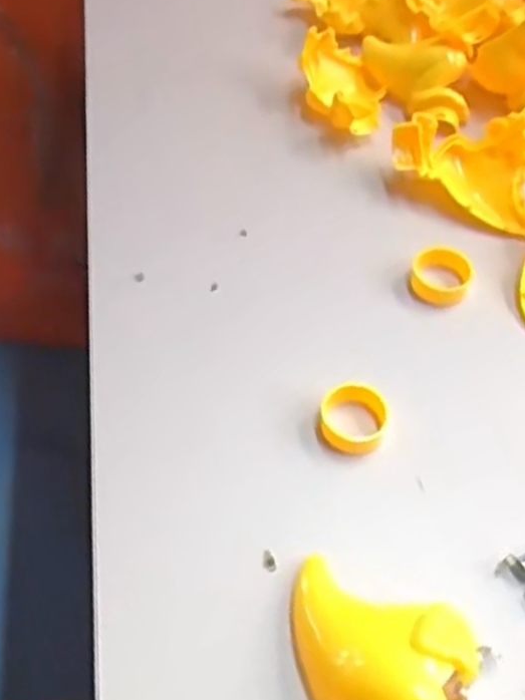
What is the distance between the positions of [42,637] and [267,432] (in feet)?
3.51

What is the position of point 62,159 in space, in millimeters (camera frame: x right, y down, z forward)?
(-219, -209, 833)

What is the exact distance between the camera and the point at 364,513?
0.30m

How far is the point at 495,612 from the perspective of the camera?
0.28 m

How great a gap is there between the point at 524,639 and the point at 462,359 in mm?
110

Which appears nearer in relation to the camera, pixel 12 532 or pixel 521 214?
pixel 521 214

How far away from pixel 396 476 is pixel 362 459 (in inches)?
0.53

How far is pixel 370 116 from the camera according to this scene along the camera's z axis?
406mm

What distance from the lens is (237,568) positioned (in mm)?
287

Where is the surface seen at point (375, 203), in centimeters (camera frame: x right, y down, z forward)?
(5.6, -7.3, 38.9)

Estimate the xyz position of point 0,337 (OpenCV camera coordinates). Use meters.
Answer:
(-0.391, -0.018, 1.152)

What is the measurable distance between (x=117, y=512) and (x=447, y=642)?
11.9cm

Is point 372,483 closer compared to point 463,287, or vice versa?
point 372,483

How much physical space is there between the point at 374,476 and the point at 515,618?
64 mm

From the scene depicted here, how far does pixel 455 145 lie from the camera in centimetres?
39.2

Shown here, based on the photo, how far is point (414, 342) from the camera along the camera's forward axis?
0.35 m

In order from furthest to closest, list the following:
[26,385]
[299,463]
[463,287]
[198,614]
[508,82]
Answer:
[26,385], [508,82], [463,287], [299,463], [198,614]

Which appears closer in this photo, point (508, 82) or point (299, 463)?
point (299, 463)

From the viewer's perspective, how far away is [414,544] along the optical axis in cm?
29.2

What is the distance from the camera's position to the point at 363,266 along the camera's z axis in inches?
14.43

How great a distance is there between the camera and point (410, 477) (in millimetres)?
308

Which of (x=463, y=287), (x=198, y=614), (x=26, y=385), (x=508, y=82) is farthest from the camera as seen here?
(x=26, y=385)

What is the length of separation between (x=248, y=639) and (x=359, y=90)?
287 mm
